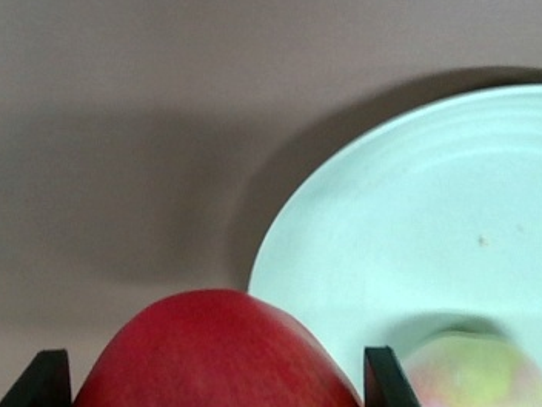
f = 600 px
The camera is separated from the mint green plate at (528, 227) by 0.262 meters.
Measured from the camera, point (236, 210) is 0.274 meters away.
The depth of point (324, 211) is 0.260 meters.
